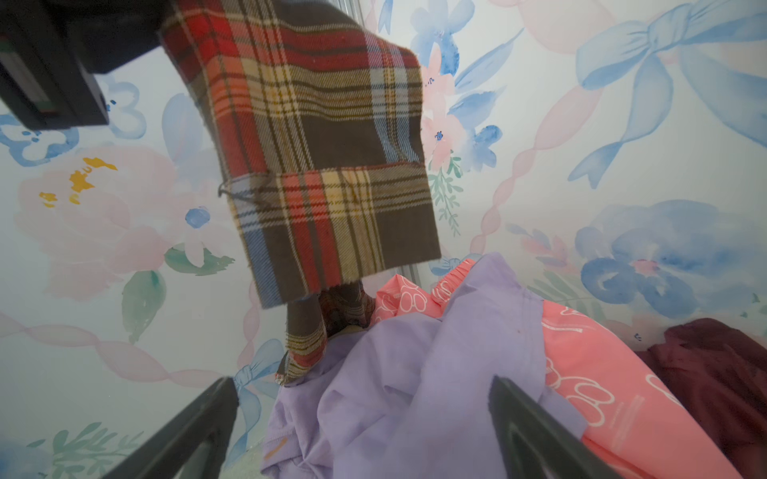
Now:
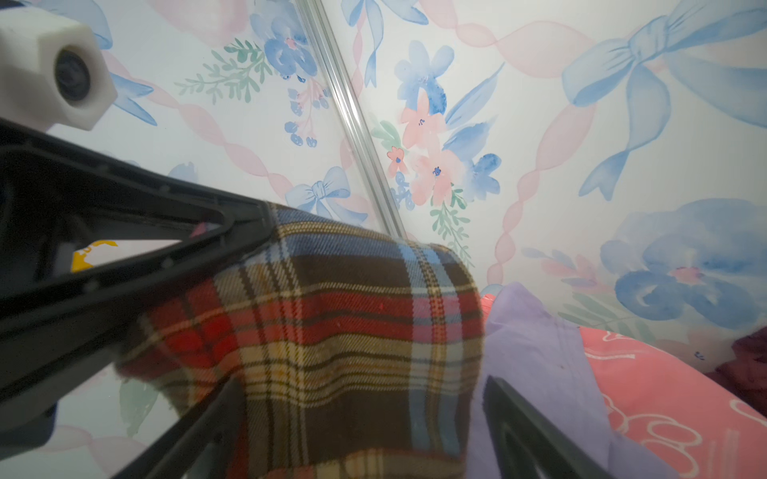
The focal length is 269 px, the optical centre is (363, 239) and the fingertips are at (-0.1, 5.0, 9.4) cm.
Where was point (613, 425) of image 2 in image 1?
[547, 381]
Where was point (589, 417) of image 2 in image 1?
[530, 373]
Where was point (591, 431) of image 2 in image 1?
[528, 383]
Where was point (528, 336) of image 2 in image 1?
[496, 301]
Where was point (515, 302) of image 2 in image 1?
[492, 270]
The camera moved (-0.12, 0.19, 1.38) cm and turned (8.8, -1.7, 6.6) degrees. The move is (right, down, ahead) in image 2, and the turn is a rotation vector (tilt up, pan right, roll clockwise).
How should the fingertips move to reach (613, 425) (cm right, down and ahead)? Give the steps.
In image 1: (547, 381)
Lens distortion: small, but non-square pixels can throw off triangulation
Depth ≈ 21.2 cm
Right of the camera ≈ 19.8 cm
Down from the camera ≈ 13.7 cm
Offset = (right, down, depth) − fingertips = (19.8, 13.7, 21.2) − (-0.1, 5.0, 9.4) = (19.9, 8.7, 11.8) cm
Between the fingers? no
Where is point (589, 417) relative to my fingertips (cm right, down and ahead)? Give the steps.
In image 1: (530, 373)
Lens distortion: small, but non-square pixels can throw off triangulation
Depth ≈ 18.5 cm
Right of the camera ≈ 15.6 cm
Down from the camera ≈ 11.5 cm
Offset = (right, down, depth) − fingertips = (15.6, 11.5, 18.5) − (-0.1, 5.0, 9.4) = (15.7, 6.5, 9.1) cm
Between the fingers? no
